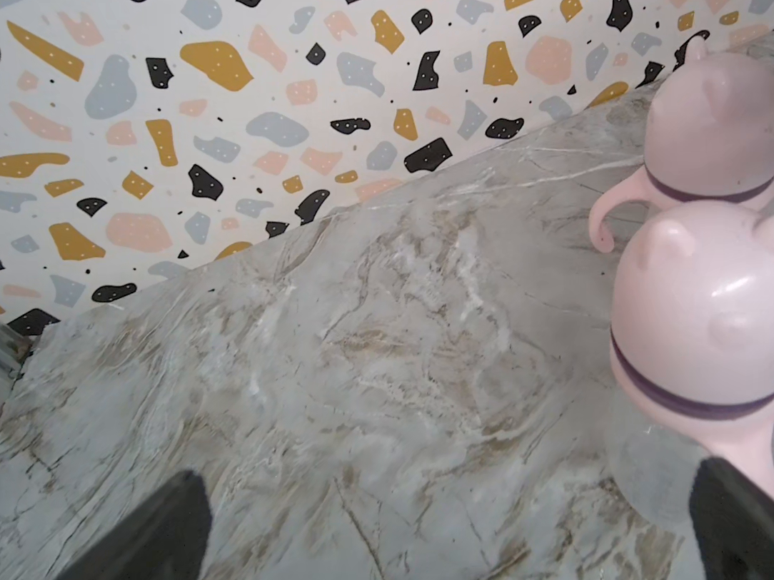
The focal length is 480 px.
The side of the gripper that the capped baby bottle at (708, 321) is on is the right.
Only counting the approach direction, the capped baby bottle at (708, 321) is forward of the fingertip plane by 70 mm.
